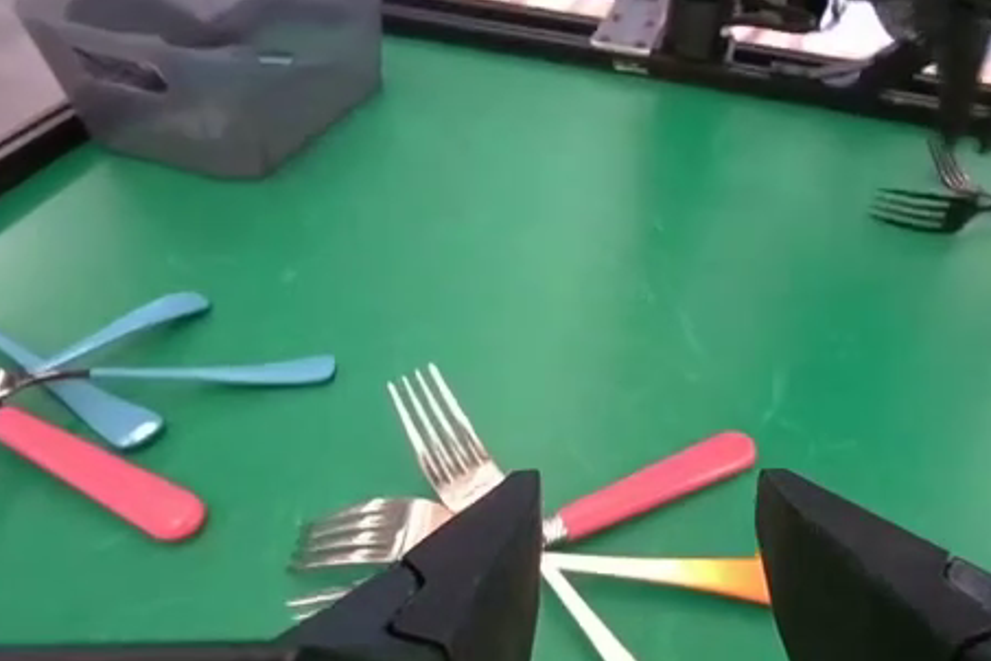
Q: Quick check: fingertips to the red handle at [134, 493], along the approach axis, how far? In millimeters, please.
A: approx. 136 millimeters
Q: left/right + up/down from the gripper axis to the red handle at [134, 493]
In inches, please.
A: 7.1 inches left, then 2.9 inches down
